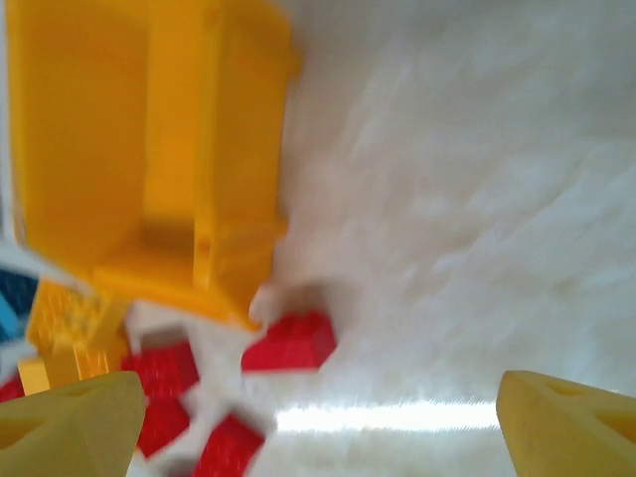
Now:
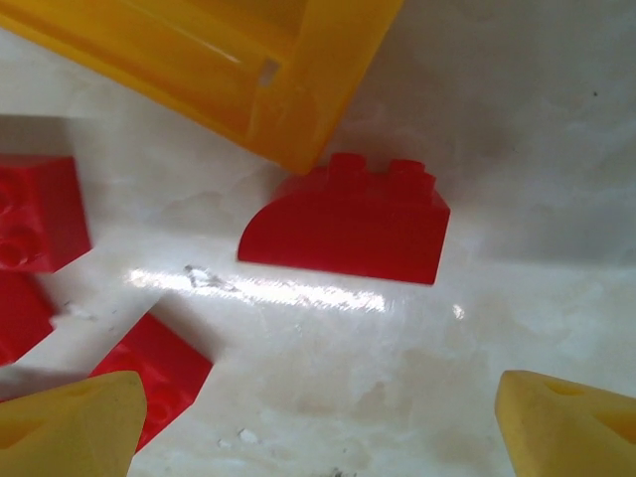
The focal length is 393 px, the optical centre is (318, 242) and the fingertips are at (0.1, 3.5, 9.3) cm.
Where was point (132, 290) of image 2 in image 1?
[221, 401]
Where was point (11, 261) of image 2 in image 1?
[166, 393]
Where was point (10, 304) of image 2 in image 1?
[169, 415]
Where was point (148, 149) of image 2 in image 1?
[215, 330]
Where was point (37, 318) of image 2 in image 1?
[181, 422]
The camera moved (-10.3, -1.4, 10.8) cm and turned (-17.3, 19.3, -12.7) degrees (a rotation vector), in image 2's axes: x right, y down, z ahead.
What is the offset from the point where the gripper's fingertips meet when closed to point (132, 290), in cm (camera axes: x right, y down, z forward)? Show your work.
In image 1: (221, 401)
Lens distortion: small
Corrected for the turn = (221, 401) rotated by (17.3, -19.3, 12.7) degrees = (50, 247)
Shift in x = 50 − 132 = -82 px
Pixels from centre = 50 − 318 = -268 px
Depth = (focal length × move right − pixels from centre × move ahead) / shift = (393 × (-10.3) − (-268) × 10.8) / (-82) = (-4047.9 − (-2894.4)) / (-82) = -1153.5 / (-82) = 14.1 cm
Right of the camera = (x − centre x) × depth / focal length = (132 − 318) × 14.1 / 393 = -6.7 cm
Down from the camera = (y − centre y) × depth / focal length = (290 − 242) × 14.1 / 393 = 1.7 cm
From the fingertips = (right, down, depth) − fingertips = (-6.7, 1.7, 14.1) − (0.1, 3.5, 9.3) = (-6.8, -1.8, 4.8) cm
Between the fingers? no
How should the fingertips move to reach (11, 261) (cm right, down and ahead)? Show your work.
In image 1: (166, 393)
Lens distortion: small
Corrected for the turn = (166, 393) rotated by (17.3, -19.3, 12.7) degrees = (-23, 228)
Shift in x = -23 − 11 = -34 px
Pixels from centre = -23 − 318 = -341 px
Depth = (focal length × move right − pixels from centre × move ahead) / shift = (393 × (-10.3) − (-341) × 10.8) / (-34) = (-4047.9 − (-3682.8)) / (-34) = -365.1 / (-34) = 10.7 cm
Right of the camera ≈ -8.5 cm
Down from the camera ≈ 0.5 cm
From the fingertips = (right, down, depth) − fingertips = (-8.5, 0.5, 10.7) − (0.1, 3.5, 9.3) = (-8.6, -3.0, 1.4) cm
Between the fingers? no
